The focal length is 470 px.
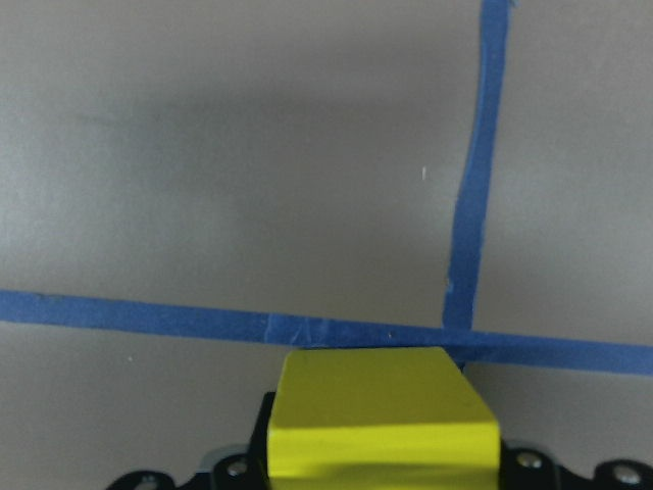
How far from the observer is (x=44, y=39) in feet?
0.485

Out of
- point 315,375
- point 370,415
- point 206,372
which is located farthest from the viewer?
point 206,372

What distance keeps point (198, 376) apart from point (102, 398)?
0.034 m

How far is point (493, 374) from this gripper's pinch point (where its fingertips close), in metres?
0.048

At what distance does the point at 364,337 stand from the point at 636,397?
0.101 meters

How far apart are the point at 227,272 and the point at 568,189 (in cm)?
11.9

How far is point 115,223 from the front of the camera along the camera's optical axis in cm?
15.7

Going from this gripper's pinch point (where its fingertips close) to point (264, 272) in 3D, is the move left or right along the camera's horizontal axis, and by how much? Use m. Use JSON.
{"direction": "left", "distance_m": 0.034}

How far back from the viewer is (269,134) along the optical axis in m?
0.153

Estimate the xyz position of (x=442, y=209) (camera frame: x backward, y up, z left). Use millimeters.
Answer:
(-158, 12, -37)

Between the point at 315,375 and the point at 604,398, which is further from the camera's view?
the point at 604,398

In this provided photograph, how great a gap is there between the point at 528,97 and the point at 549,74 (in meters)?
0.011

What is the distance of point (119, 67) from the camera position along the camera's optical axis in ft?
0.493

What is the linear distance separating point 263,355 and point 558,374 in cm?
10.5

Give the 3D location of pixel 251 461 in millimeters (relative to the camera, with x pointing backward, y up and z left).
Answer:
(-125, -58, 21)

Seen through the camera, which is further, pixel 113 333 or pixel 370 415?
pixel 113 333

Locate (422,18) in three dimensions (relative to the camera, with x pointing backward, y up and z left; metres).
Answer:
(-0.150, 0.072, -0.029)

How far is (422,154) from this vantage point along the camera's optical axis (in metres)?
0.156

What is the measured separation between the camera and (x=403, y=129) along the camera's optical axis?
15.4 centimetres

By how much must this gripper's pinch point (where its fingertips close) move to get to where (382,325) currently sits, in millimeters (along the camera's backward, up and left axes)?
(-3, 30, -6)

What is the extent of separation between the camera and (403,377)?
0.454ft

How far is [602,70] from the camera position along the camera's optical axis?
0.158 metres

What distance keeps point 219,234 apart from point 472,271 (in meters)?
0.087

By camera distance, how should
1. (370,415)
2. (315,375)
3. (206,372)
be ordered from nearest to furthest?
(370,415)
(315,375)
(206,372)

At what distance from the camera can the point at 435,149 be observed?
156 mm

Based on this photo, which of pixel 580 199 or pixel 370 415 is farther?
pixel 580 199
